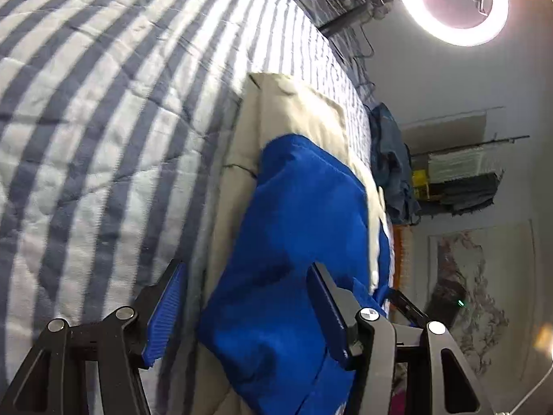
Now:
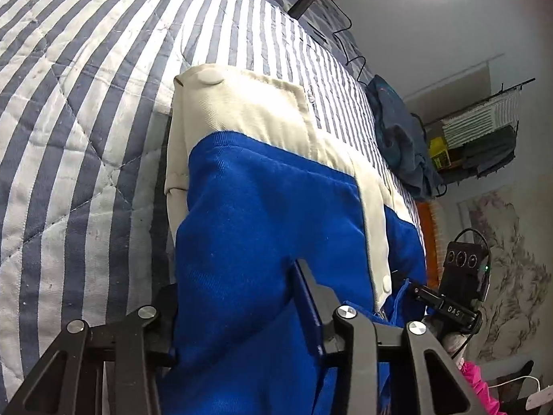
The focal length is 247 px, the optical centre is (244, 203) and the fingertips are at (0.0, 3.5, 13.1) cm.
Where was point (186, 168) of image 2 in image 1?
[257, 152]
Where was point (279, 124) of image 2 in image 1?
[329, 135]
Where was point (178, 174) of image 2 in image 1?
[243, 154]
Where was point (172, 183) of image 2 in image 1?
[236, 161]
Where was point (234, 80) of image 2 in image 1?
[303, 93]
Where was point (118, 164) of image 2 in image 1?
[202, 133]
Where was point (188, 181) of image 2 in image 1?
[255, 164]
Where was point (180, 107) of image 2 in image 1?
[256, 102]
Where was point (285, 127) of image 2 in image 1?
[332, 138]
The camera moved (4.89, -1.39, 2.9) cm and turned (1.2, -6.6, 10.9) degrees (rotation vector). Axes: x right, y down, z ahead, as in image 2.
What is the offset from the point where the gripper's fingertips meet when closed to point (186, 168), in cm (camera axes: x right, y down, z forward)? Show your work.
Same point in image 1: (257, 152)
Lens distortion: small
Without the rotation = (257, 152) rotated by (-1.2, 6.6, -10.9) degrees = (276, 153)
Shift in x = 276 - 186 = 90 px
Pixels from centre = 276 - 244 = 32 px
Depth = (focal length · move right - pixels from centre · move ahead) / shift = (247 · 4.89 - 32 · 2.9) / 90 = (1207.83 - 92.8) / 90 = 1115.03 / 90 = 12.4 cm
Right of the camera = (x - centre x) · depth / focal length = (186 - 244) · 12.4 / 247 = -2.9 cm
Down from the camera = (y - centre y) · depth / focal length = (168 - 203) · 12.4 / 247 = -1.8 cm
From the fingertips = (right, down, depth) - fingertips = (-2.9, -1.8, 12.4) - (0.0, 3.5, 13.1) = (-2.9, -5.3, -0.7) cm
Between the fingers? no
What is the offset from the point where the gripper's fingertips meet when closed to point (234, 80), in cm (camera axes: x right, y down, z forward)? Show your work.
Same point in image 1: (303, 93)
Lens distortion: too large to triangulate
Depth ≈ 13.8 cm
Right of the camera ≈ -0.6 cm
Down from the camera ≈ -7.6 cm
From the fingertips = (right, down, depth) - fingertips = (-0.6, -7.6, 13.8) - (0.0, 3.5, 13.1) = (-0.6, -11.1, 0.7) cm
Between the fingers? no
